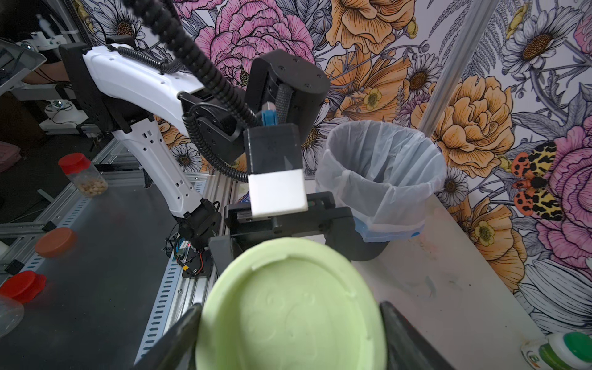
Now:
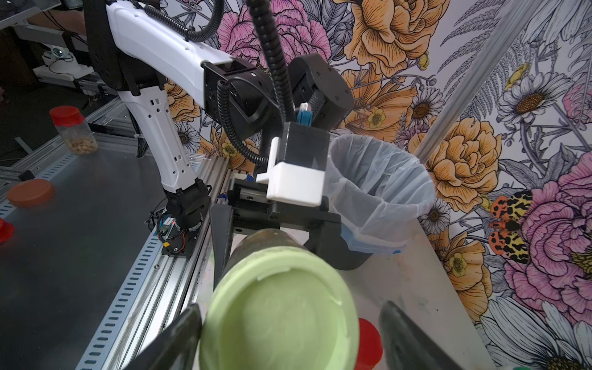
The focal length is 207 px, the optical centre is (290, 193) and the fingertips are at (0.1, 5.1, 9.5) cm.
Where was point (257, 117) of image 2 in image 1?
[239, 134]
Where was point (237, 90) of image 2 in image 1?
[214, 115]
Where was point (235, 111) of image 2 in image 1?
[215, 134]
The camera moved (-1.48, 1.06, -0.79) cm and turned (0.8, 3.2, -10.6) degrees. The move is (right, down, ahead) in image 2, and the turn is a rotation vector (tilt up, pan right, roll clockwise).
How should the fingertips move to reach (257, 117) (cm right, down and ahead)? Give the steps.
In image 1: (239, 134)
Lens distortion: small, but non-square pixels can throw off triangulation
Depth by eye ~ 21.1 cm
Right of the camera ~ -3.3 cm
Down from the camera ~ -7.2 cm
From the fingertips = (right, down, depth) - fingertips = (-3.3, -7.2, 21.1) - (0.1, 5.1, 9.5) = (-3.4, -12.3, 11.6) cm
If I closed now, would that point be between the fingertips? no
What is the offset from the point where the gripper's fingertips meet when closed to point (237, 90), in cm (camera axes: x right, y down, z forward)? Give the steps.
In image 1: (214, 115)
Lens distortion: small, but non-square pixels can throw off triangulation
Depth by eye ~ 20.4 cm
Right of the camera ~ -5.2 cm
Down from the camera ~ -9.4 cm
From the fingertips = (right, down, depth) - fingertips = (-5.2, -9.4, 20.4) - (0.1, 5.1, 9.5) = (-5.3, -14.5, 10.9) cm
If I closed now, would that point be between the fingertips? no
